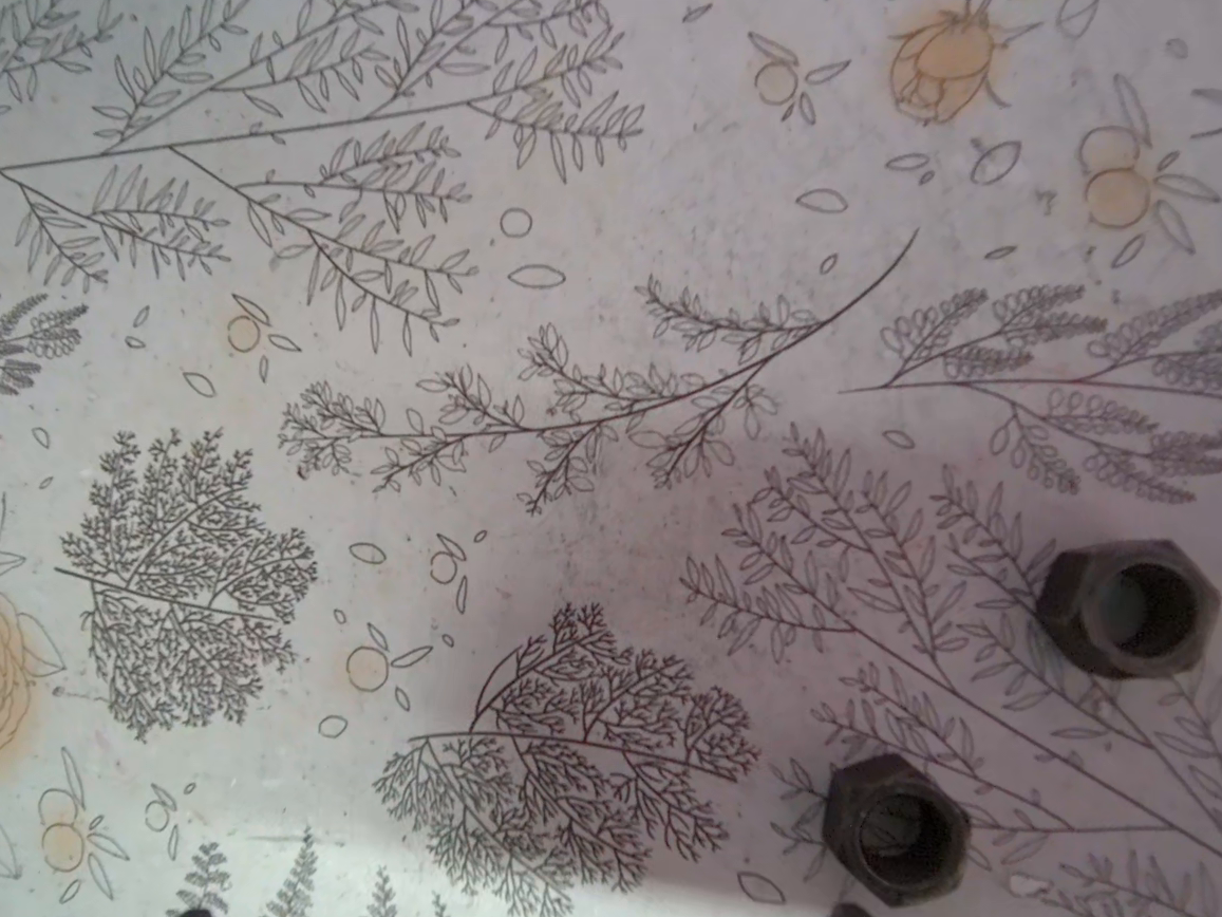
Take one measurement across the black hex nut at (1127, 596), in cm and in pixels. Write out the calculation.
Physical size ≈ 2.1 cm
Edge pixels: (1125, 541), (1132, 677)
Size in the image = √((1132 − 1125)² + (677 − 541)²) = 136 px
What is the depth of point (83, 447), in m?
0.159
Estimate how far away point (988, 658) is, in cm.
13.2
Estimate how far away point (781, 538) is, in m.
0.137
